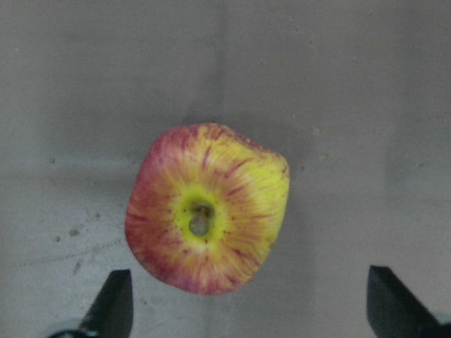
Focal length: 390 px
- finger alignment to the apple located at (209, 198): 2 centimeters left / 4 centimeters up
